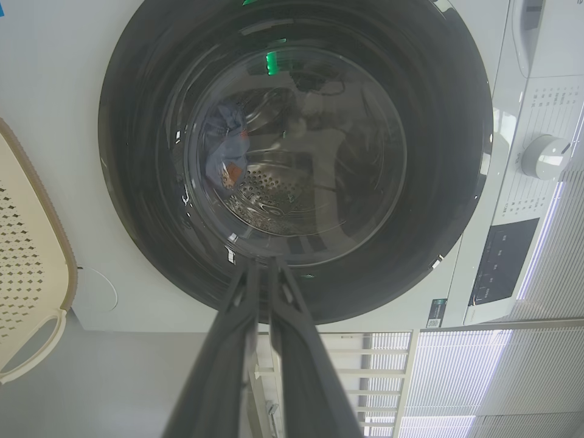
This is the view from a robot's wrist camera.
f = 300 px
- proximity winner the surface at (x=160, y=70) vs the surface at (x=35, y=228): The surface at (x=160, y=70).
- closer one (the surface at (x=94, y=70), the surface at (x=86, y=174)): The surface at (x=94, y=70).
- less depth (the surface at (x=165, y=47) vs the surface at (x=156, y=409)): The surface at (x=165, y=47).
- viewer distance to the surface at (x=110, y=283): 462 millimetres.
